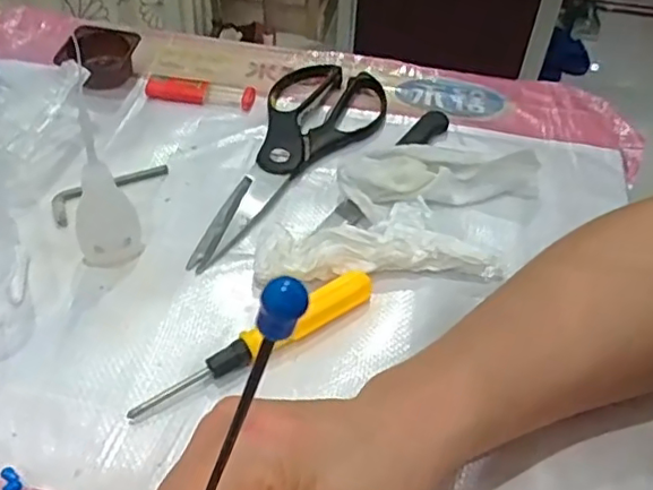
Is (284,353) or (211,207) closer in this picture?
(284,353)

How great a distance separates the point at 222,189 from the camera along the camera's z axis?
444mm

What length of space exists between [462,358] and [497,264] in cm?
11.6

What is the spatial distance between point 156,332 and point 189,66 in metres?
0.267

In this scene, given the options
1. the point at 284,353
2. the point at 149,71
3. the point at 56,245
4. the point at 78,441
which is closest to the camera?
the point at 78,441

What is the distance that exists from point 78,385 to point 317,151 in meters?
0.226

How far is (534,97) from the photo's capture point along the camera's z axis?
530mm

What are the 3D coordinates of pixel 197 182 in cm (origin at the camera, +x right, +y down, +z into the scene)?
(-8.8, -4.2, 44.8)

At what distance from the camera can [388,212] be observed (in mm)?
412

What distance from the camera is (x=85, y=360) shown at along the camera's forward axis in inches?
13.54

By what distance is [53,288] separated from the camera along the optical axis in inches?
14.70

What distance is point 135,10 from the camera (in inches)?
53.91

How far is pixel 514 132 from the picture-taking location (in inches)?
19.74

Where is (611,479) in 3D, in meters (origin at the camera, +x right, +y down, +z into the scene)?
(0.134, 0.110, 0.313)

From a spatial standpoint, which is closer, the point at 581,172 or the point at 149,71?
the point at 581,172

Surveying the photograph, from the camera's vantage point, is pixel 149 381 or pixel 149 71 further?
pixel 149 71

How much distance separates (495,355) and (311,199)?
0.621ft

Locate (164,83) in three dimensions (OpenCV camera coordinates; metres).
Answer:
(-0.124, -0.124, 0.503)

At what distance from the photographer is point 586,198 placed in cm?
45.8

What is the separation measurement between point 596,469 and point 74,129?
403 mm

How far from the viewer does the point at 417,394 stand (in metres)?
0.272

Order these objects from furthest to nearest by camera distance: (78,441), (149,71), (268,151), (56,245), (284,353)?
1. (149,71)
2. (268,151)
3. (56,245)
4. (284,353)
5. (78,441)

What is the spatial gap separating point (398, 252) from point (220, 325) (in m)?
0.109
